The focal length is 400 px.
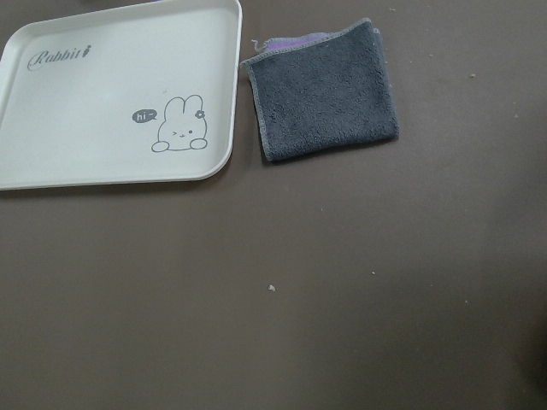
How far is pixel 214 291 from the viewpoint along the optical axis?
0.341 metres

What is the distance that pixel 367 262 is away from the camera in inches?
12.61

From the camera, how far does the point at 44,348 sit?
1.177ft

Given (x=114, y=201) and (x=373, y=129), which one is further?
(x=114, y=201)

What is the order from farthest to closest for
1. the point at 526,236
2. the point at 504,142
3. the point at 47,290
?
the point at 47,290, the point at 504,142, the point at 526,236

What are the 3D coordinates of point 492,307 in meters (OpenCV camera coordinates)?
(0.161, 0.076, 0.291)

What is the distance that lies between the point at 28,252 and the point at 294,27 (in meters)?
0.355

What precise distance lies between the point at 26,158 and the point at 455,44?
457 millimetres

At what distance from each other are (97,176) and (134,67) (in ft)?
0.433

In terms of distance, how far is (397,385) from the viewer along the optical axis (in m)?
0.288

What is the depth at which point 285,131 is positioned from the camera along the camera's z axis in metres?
0.364

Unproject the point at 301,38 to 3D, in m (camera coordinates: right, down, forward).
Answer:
(0.027, -0.165, 0.396)

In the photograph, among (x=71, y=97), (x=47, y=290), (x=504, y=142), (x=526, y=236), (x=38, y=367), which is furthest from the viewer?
(x=71, y=97)

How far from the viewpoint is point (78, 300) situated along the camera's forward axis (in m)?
0.367

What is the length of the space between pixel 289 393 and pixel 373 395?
0.063 meters

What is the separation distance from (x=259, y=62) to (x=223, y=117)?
6.5 cm

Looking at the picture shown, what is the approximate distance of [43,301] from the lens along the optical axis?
0.375 m

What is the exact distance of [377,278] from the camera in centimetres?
31.5

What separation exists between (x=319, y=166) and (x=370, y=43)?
126mm

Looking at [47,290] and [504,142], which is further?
[47,290]

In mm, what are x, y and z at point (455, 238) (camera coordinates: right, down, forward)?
(142, 28, 312)

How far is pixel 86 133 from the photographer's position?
42.6 cm

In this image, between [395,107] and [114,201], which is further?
[114,201]
